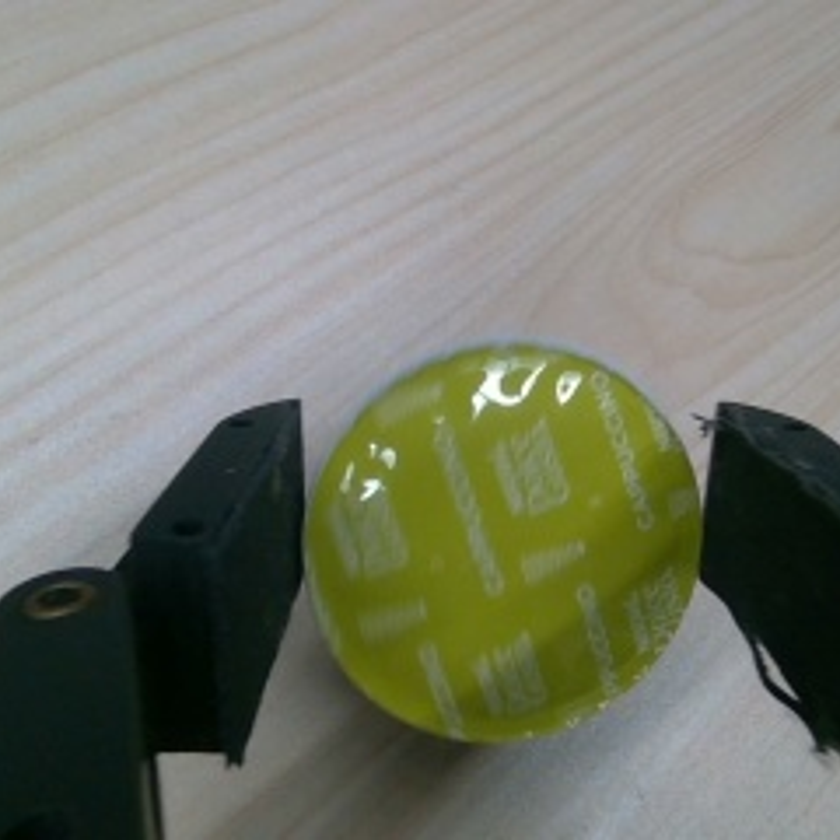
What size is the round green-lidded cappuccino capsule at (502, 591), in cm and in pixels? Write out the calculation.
Real span ≈ 4.6 cm
Edges: (502, 348), (502, 740)
Span in pixels = 740 - 348 = 392 px
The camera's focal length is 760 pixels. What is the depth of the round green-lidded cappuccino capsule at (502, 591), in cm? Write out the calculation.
Depth = focal length × real span / span in pixels = 760 × 4.6 / 392 = 8.9 cm
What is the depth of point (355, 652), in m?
0.09
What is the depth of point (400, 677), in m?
0.09
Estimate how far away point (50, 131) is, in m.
0.16
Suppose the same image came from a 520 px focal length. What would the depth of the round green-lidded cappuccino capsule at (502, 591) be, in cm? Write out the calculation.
Depth = focal length × real span / span in pixels = 520 × 4.6 / 392 = 6.1 cm
